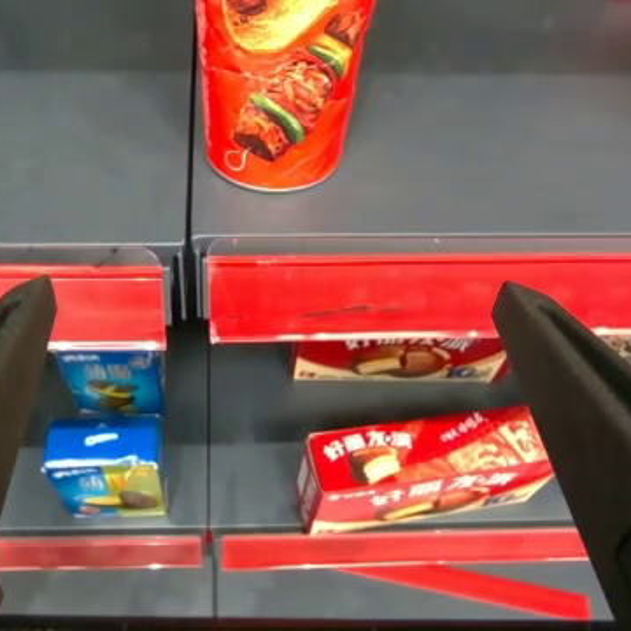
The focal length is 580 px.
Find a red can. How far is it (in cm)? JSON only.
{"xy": [276, 88], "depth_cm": 22.5}
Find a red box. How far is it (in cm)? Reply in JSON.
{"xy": [433, 474], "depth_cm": 49.6}
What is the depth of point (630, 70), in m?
0.323
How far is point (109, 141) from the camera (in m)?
0.290
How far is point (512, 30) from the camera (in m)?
0.346
